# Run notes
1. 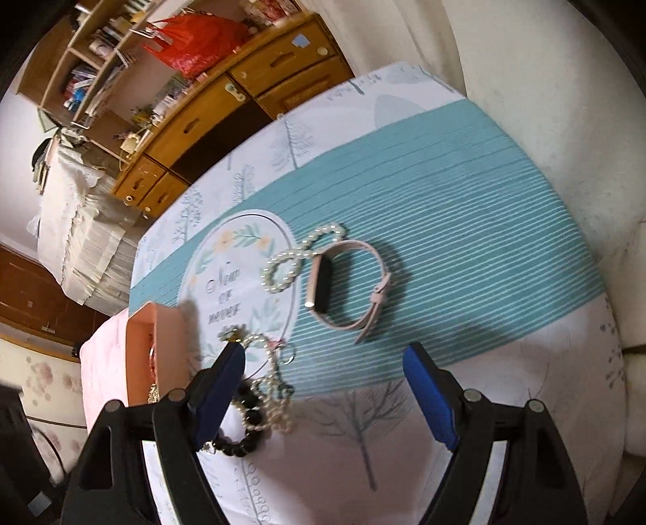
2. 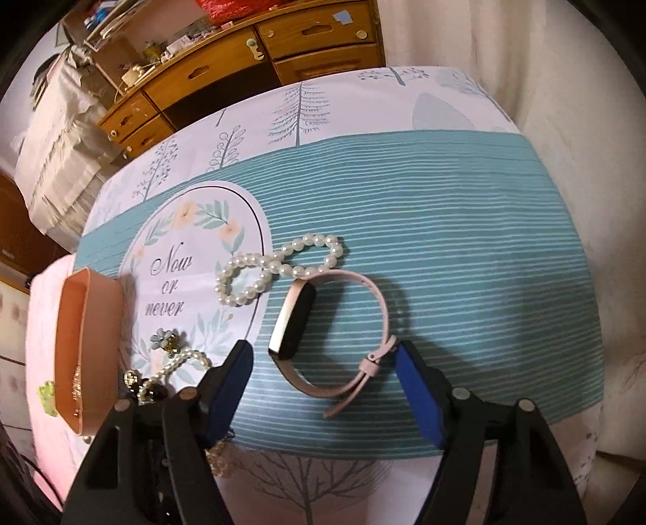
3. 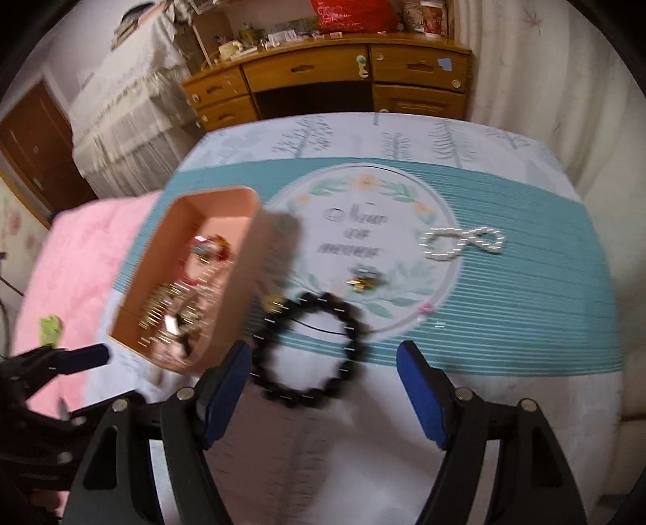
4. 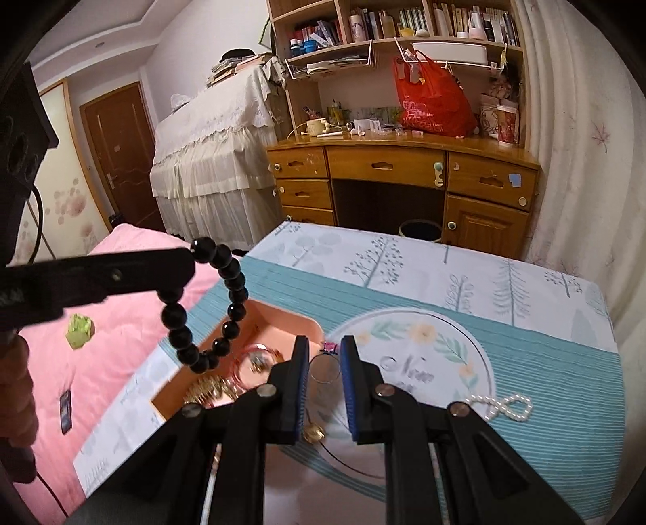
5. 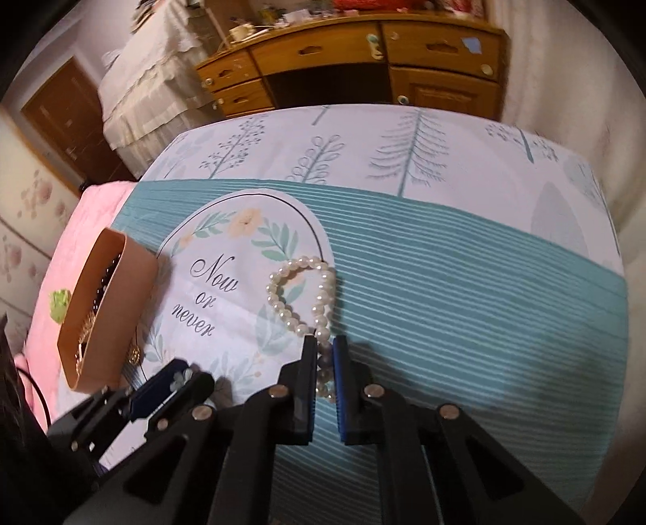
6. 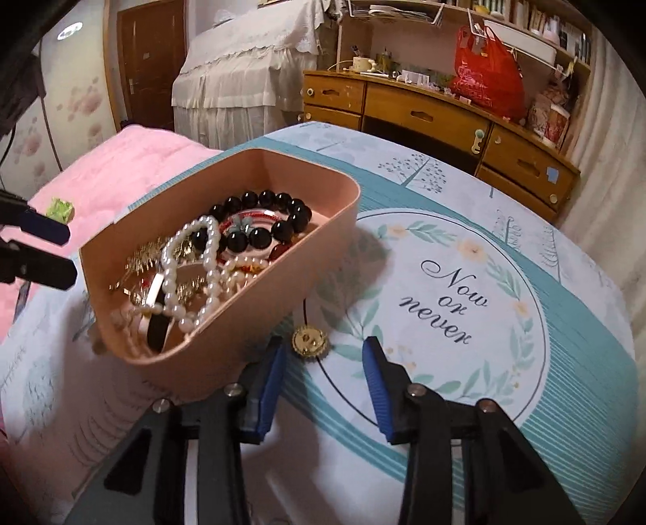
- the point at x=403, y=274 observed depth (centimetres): 17
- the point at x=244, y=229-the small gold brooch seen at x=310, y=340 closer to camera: small gold brooch seen at x=310, y=340
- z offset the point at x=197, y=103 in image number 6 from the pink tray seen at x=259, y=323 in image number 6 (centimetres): 113
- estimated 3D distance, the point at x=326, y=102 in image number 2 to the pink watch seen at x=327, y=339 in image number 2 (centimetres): 23
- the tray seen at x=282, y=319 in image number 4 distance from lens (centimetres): 28
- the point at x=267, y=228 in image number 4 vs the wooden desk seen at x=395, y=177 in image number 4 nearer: wooden desk seen at x=395, y=177 in image number 4
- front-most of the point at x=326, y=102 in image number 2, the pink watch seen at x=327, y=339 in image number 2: pink watch seen at x=327, y=339 in image number 2
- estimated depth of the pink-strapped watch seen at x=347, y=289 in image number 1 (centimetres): 19
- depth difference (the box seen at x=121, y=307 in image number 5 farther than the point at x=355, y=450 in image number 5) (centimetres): 6
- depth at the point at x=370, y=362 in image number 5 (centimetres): 12
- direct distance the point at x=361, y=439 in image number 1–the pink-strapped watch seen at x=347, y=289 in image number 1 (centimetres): 11
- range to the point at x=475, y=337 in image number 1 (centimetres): 13
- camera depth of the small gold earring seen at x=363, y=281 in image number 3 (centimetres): 20
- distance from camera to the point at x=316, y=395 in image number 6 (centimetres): 11
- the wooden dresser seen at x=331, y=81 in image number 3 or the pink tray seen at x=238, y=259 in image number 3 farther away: wooden dresser
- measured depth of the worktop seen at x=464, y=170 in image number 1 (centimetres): 17
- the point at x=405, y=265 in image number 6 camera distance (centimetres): 17
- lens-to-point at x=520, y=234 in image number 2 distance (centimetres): 12
